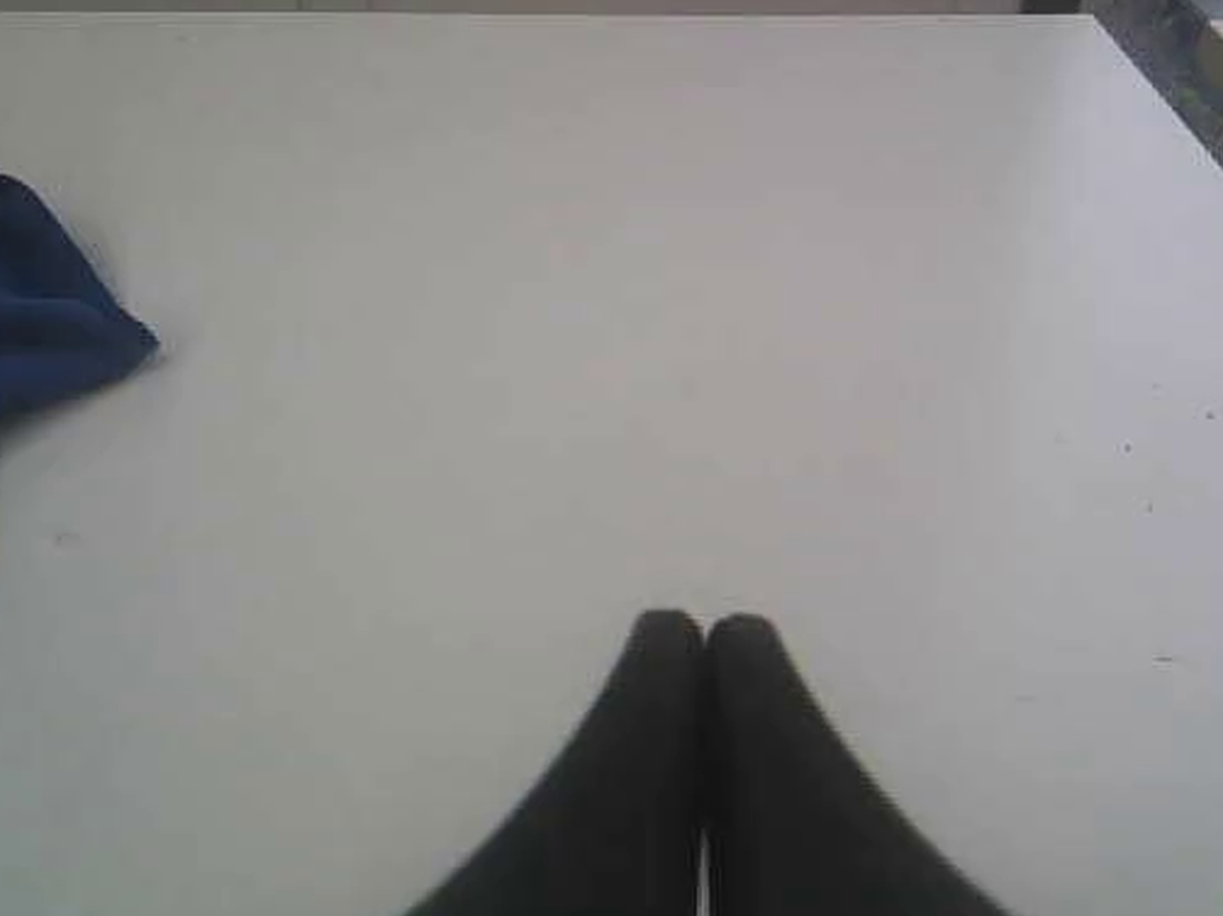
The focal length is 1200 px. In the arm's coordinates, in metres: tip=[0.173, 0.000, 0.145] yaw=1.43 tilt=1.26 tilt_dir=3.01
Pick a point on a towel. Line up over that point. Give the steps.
Towel: pixel (10, 317)
Where the gripper would land: below the picture
Error right in the picture ≈ -0.225 m
Error up in the picture ≈ 0.251 m
Picture right, in the arm's axes = (cos(yaw), sin(yaw)) = (cos(1.43), sin(1.43)) = (0.140, 0.990)
Picture up, in the arm's axes = (-sin(yaw), cos(yaw)) = (-0.990, 0.140)
Move = error right × picture right + error up × picture up = -0.225 × (0.140, 0.990) + 0.251 × (-0.990, 0.140) = (-0.280, -0.188) m
Target = tip + move = (0.173, 0.000) + (-0.280, -0.188) = (-0.107, -0.188) m
Length of the move = √((-0.280)² + (-0.188)²) = 0.337 m
Already lined up (within 0.02 m)? 0.337 ≥ 0.02, so no
